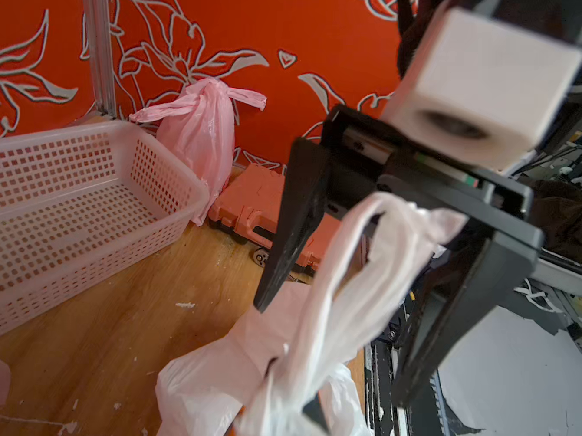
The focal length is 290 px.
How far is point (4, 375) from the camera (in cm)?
29.2
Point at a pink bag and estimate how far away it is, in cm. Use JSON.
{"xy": [195, 132], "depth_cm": 52.7}
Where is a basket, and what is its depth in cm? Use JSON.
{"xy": [4, 223], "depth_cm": 45.0}
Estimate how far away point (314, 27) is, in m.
0.63
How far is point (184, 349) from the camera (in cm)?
39.9
